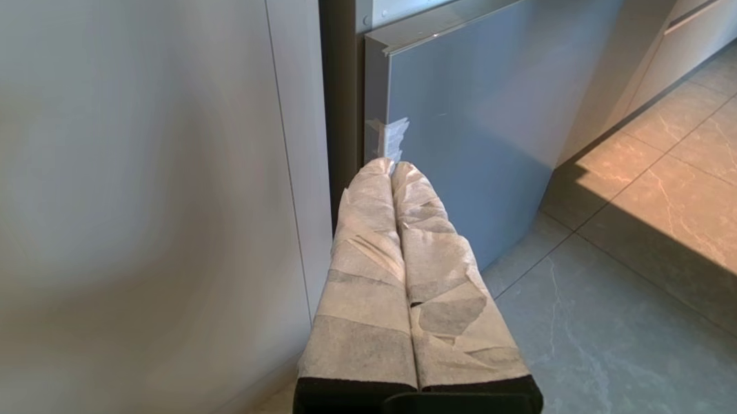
| closer: the spot at pixel (648, 120) or the spot at pixel (247, 246) | The spot at pixel (247, 246). |
| nearer to lens (the spot at pixel (553, 215) / the spot at pixel (516, 216)) | The spot at pixel (516, 216). |
| estimated depth of the spot at pixel (36, 65) | 35.6 cm. |
| Euclidean distance the spot at pixel (247, 246) to the spot at pixel (516, 216) | 75.1 cm. |
| the spot at pixel (236, 225) z distance from camera | 62.6 cm. |
